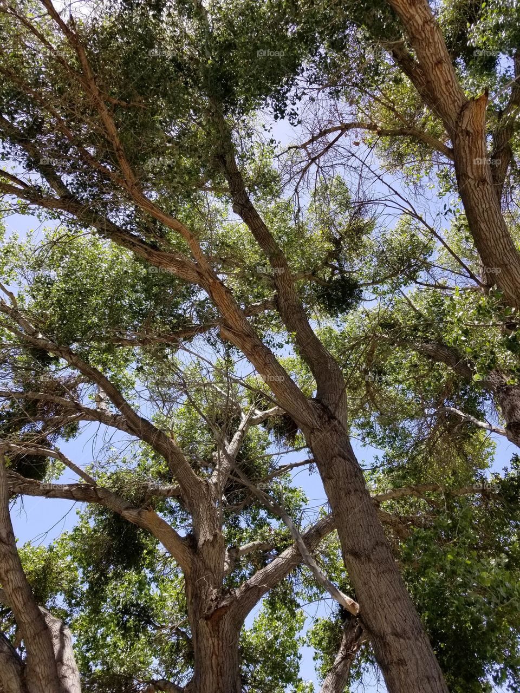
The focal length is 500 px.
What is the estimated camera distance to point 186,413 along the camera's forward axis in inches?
357

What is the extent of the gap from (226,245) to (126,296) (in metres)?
1.99

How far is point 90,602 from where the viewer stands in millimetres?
9656

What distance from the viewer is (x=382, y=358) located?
27.4ft

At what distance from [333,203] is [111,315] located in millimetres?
4318

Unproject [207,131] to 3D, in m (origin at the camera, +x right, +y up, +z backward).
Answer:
(-0.75, 3.07, -7.18)

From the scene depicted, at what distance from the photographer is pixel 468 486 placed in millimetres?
7551

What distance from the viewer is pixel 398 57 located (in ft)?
22.2

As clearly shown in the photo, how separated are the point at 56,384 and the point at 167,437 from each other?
1.94 metres

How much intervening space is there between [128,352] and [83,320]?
3.19ft

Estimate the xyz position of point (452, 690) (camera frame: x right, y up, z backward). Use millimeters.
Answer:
(2243, -4010, -5859)

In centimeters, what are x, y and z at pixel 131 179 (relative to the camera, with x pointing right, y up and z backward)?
(-142, 185, -556)

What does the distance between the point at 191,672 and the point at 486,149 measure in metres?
9.14

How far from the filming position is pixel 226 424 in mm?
6691

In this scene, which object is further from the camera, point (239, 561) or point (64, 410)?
point (239, 561)

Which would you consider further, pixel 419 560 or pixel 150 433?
pixel 150 433

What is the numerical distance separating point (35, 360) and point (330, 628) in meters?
7.02

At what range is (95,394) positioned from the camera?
8242 millimetres

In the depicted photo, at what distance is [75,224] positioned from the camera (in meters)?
6.82

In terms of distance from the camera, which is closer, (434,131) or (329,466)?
(329,466)

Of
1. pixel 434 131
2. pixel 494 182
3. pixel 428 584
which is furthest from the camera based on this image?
pixel 434 131

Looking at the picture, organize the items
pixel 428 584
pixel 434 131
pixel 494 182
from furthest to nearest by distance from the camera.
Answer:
1. pixel 434 131
2. pixel 494 182
3. pixel 428 584

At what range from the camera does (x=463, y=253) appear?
1023 centimetres
